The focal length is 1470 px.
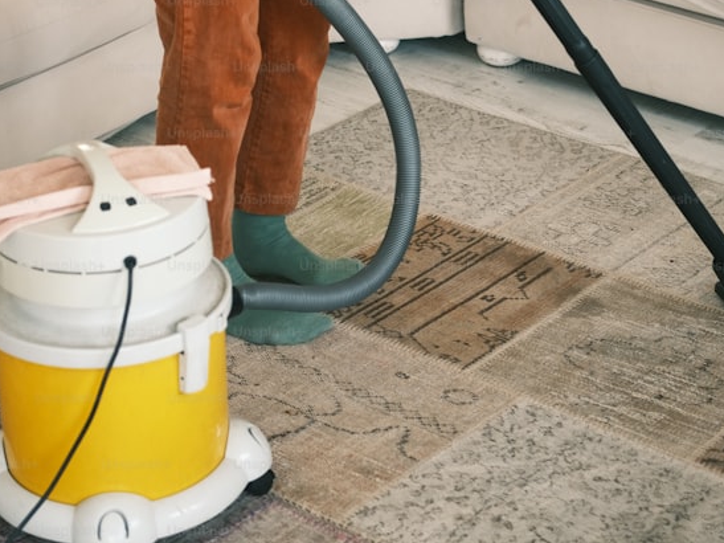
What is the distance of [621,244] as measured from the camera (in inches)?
97.6

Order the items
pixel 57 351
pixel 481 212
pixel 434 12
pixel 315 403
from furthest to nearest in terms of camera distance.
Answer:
pixel 434 12, pixel 481 212, pixel 315 403, pixel 57 351

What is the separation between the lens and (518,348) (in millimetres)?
2193

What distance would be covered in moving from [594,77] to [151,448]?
2.85 feet

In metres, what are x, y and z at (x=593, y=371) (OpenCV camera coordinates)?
(0.34, 0.15, 2.13)

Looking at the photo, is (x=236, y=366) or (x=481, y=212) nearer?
(x=236, y=366)

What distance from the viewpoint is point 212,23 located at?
1.92 metres

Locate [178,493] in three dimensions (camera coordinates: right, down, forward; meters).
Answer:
(-0.21, 0.26, 1.76)

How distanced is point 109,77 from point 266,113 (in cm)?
71

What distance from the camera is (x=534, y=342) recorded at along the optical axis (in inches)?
87.0

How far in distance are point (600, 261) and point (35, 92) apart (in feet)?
3.39

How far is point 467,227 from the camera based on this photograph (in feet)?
8.36

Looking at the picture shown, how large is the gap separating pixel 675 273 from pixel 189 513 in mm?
985

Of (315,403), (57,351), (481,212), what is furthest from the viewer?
(481,212)

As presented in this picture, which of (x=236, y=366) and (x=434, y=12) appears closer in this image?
(x=236, y=366)

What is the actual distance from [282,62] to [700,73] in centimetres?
104

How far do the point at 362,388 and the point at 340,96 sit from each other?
112 cm

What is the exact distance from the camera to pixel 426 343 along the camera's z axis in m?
2.21

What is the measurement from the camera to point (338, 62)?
3.26m

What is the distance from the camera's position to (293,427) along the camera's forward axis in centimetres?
202

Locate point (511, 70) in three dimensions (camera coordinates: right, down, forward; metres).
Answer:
(0.33, -0.44, 3.20)

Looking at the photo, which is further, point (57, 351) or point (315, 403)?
point (315, 403)

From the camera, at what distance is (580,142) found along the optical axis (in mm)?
2861
